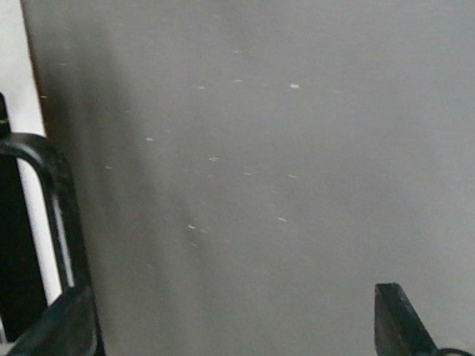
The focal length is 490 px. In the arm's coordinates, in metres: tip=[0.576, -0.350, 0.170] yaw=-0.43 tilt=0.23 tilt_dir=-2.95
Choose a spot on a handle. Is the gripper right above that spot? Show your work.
Handle: pixel (0, 191)
Where the gripper would land: (300, 166)
Error right in the picture: about -0.102 m
Error up in the picture: about 0.033 m (measured in the arm's xy plane; from this camera angle, the point appears below the landing spot)
Picture right, in the arm's axes = (cos(yaw), sin(yaw)) = (cos(-0.43), sin(-0.43)) = (0.909, -0.417)
Picture up, in the arm's axes = (-sin(yaw), cos(yaw)) = (0.417, 0.909)
Move = error right * picture right + error up * picture up = -0.102 * (0.909, -0.417) + 0.033 * (0.417, 0.909) = (-0.079, 0.073) m
Goal = tip + move = (0.576, -0.350) + (-0.079, 0.073) = (0.497, -0.277) m
Length of the move = sqrt((-0.079)^2 + 0.073^2) = 0.108 m
Lined up (within 0.02 m)? 0.108 >= 0.02, so no
